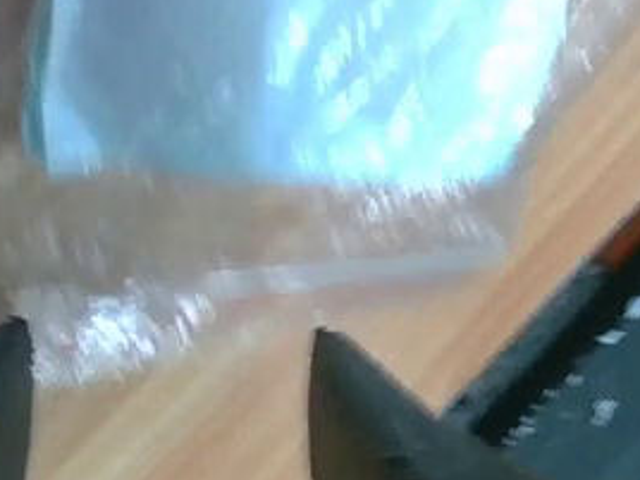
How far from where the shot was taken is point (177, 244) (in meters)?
0.164

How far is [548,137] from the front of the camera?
20.9 cm

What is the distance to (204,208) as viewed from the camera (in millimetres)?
164

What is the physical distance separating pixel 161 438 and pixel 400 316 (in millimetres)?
53

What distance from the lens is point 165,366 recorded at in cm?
17.1

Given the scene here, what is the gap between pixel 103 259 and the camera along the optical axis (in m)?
0.156

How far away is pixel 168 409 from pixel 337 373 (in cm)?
5.9

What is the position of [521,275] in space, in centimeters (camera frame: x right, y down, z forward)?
(4.1, 0.7, 22.1)

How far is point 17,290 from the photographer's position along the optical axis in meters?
0.148

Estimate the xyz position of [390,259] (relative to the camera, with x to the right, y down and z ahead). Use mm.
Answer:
(12, 4, 195)

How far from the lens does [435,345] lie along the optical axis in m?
0.213

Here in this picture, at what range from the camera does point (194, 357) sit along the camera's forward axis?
0.572ft

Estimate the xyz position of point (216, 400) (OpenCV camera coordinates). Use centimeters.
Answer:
(-1.9, 2.8, 18.2)

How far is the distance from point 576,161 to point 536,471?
8.1 cm

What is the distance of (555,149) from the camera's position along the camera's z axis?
0.212m
